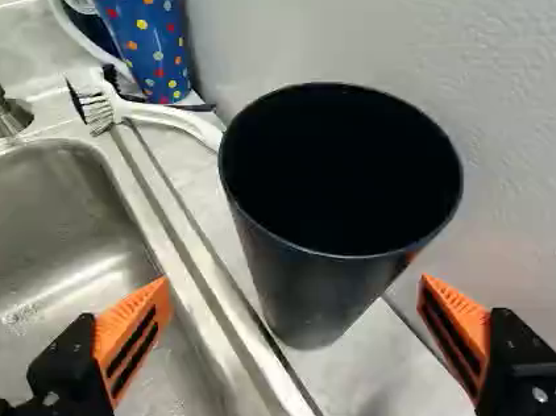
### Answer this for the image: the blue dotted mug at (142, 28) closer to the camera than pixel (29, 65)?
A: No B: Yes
B: Yes

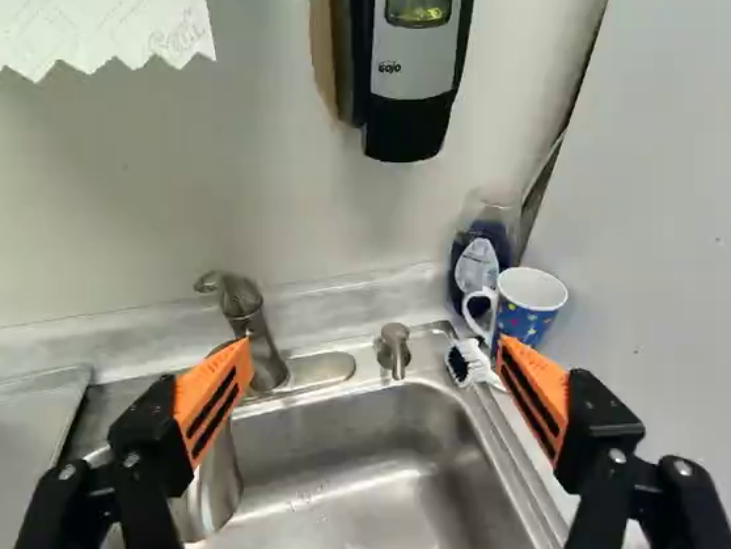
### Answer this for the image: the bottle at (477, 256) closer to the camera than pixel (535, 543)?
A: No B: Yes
A: No

